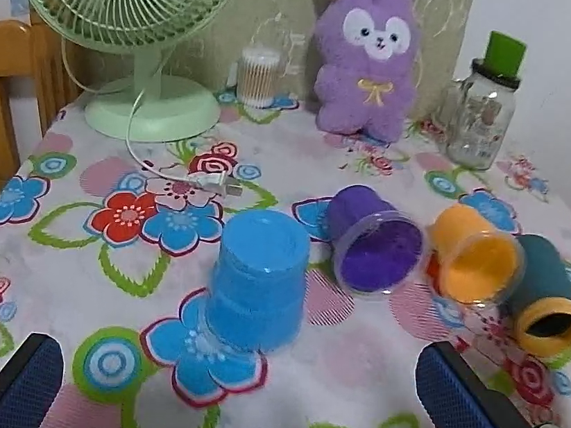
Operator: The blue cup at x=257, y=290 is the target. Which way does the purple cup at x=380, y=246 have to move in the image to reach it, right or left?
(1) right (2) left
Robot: 2
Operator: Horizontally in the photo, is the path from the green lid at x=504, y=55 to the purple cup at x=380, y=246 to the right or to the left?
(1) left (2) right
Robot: 1
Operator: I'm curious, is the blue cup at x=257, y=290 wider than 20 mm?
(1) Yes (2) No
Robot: 1
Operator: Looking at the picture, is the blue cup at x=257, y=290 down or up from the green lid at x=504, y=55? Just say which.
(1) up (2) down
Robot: 2
